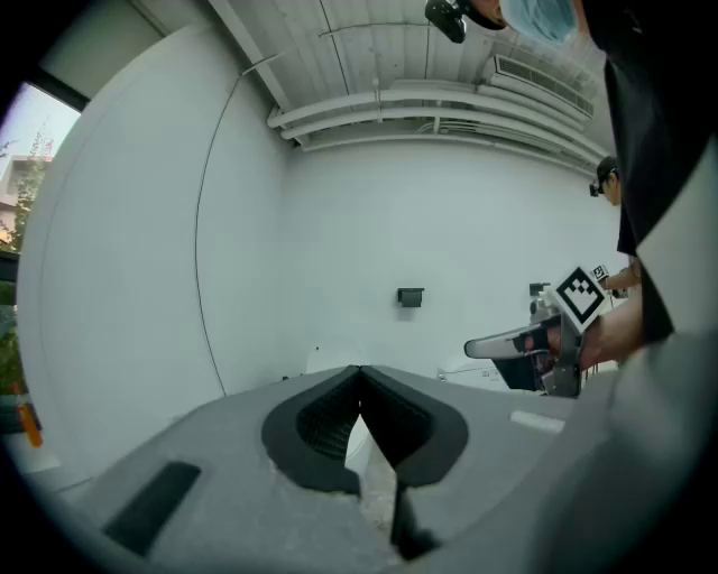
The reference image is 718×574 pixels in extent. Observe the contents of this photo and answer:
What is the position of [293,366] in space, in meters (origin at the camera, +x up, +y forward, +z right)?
(-0.718, 1.343, -0.574)

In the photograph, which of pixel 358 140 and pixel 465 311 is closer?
pixel 465 311

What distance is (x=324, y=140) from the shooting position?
143.9 centimetres

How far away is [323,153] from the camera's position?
148.1 centimetres

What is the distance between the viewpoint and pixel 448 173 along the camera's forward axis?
1.267 m

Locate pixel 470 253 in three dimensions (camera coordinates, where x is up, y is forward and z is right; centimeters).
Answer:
(23.9, 119.1, 88.1)

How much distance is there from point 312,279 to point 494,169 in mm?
2013

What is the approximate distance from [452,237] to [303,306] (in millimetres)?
1341

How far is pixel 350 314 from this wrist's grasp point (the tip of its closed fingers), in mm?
1209

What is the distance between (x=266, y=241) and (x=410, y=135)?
5.370 feet

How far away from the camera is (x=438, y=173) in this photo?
4.205 ft

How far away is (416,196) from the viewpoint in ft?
4.250

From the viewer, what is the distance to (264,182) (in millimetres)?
1191

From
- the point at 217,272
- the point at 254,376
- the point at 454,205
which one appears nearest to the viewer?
the point at 217,272

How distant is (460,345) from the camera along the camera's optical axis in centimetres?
114.5

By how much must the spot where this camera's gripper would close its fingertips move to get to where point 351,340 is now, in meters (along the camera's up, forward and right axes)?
(-0.278, 0.857, -0.052)

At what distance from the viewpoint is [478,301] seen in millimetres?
1152

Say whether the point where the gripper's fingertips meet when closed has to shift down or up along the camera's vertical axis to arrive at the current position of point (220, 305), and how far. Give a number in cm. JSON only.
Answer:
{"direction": "down", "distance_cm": 7.4}

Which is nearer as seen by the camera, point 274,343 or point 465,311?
point 465,311

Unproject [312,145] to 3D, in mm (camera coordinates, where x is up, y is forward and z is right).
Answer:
(1437, 1429, -481)

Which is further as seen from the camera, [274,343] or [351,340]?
[274,343]

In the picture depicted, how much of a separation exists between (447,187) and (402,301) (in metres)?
1.067

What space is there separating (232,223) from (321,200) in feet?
2.599

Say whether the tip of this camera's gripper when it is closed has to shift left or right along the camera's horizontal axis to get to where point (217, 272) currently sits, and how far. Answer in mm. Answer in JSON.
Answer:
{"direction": "left", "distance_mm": 837}

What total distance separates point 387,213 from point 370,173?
45.0 cm

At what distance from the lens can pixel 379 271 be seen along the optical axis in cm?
129.5

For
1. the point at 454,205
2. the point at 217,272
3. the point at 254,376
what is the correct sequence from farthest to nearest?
the point at 454,205 > the point at 254,376 > the point at 217,272
